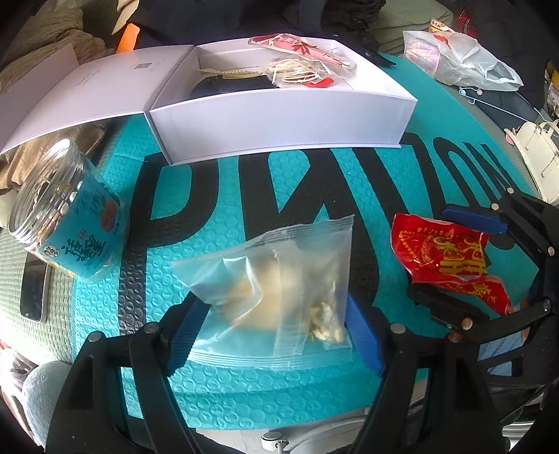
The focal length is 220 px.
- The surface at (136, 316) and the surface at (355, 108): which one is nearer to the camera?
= surface at (136, 316)
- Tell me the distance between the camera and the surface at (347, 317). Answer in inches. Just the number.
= 3.8
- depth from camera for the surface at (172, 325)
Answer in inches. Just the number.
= 2.9
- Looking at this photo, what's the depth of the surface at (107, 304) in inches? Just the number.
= 4.3
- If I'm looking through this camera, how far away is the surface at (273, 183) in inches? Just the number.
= 6.3
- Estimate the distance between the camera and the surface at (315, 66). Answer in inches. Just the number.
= 8.6
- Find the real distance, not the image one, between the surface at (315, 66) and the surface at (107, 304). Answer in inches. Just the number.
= 13.0
